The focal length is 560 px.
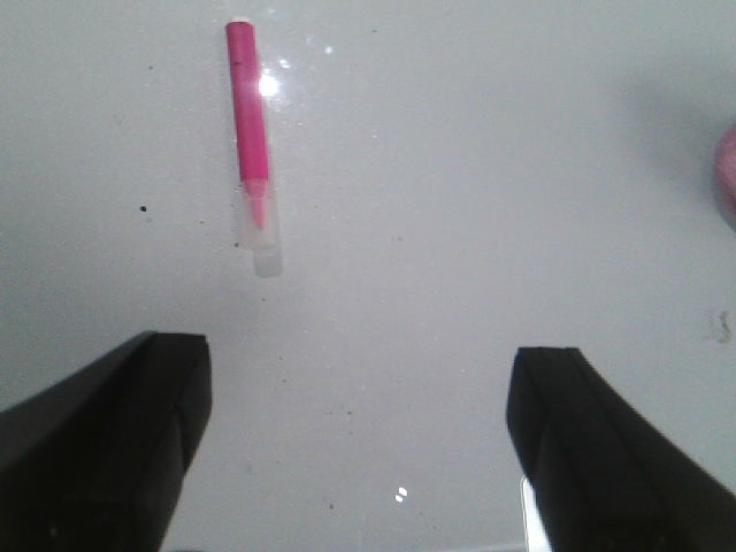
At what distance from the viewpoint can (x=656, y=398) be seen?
0.294m

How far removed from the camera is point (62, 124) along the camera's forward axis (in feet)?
1.025

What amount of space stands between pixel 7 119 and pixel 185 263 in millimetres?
130

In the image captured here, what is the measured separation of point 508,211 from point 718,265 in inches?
4.64

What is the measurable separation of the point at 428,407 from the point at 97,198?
0.678ft

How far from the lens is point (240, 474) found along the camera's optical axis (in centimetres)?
27.5

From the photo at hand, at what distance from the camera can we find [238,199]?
0.307 metres

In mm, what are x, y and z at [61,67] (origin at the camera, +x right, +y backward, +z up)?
(-173, -321, 103)

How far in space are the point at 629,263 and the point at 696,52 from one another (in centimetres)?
14.2

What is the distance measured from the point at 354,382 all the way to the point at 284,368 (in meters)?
0.036

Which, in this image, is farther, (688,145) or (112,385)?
(688,145)

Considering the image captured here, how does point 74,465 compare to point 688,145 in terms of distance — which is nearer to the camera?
point 74,465

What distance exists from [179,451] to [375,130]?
0.253 metres

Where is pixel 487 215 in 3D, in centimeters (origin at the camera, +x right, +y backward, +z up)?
(6.5, -31.2, 1.9)

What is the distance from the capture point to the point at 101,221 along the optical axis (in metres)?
0.301

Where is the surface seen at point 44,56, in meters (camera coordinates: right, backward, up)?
(-0.184, -0.322, 0.110)

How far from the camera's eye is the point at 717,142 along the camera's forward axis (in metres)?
0.330

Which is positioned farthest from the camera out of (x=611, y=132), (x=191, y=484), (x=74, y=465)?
(x=611, y=132)

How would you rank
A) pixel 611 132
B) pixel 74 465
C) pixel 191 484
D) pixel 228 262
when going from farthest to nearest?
1. pixel 611 132
2. pixel 228 262
3. pixel 191 484
4. pixel 74 465

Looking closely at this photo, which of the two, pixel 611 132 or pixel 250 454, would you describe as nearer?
pixel 250 454

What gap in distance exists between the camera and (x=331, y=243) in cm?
30.4

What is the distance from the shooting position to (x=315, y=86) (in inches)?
12.81

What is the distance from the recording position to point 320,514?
10.75 inches
